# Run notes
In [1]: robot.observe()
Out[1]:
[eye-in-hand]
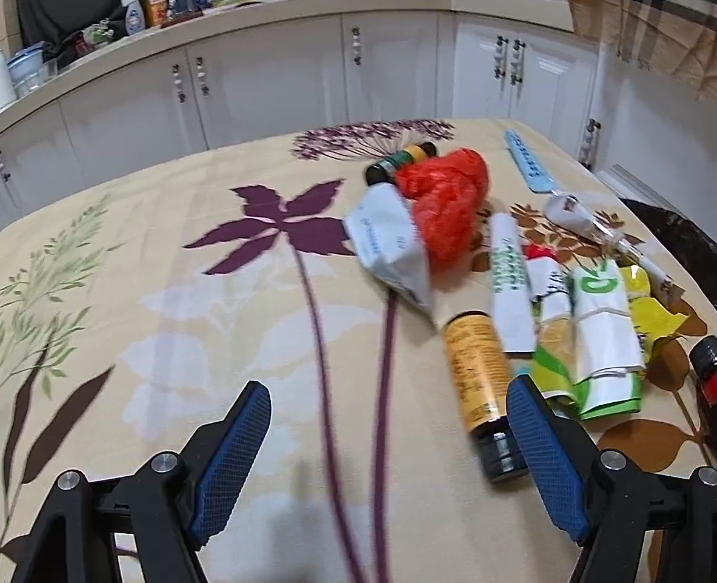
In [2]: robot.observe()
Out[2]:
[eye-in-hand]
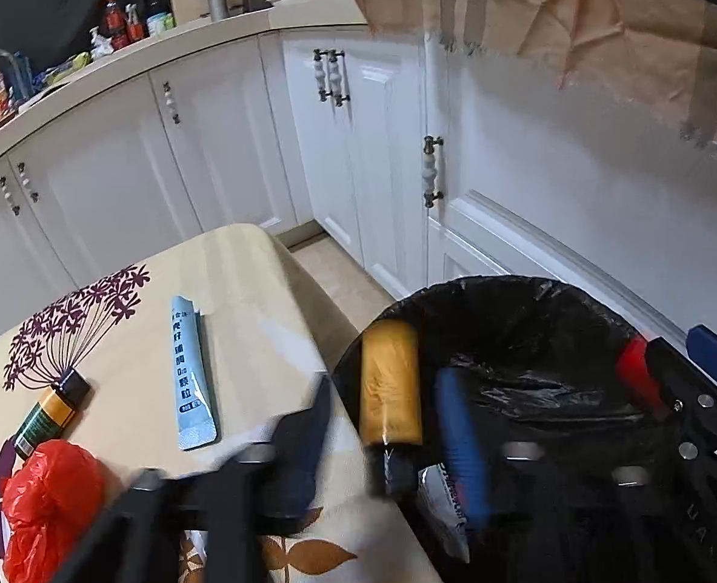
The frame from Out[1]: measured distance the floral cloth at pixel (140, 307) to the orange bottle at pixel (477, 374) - 19.9 centimeters
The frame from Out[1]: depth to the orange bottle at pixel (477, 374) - 13.7 centimeters
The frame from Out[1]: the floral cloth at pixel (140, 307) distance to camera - 20.7 centimeters
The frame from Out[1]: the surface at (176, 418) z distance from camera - 15.3 centimeters
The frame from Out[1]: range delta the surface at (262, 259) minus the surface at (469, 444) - 9.2 centimeters
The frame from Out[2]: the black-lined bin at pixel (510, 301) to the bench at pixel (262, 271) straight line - 21.7 centimeters
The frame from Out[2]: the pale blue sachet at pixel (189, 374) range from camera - 17.2 centimeters
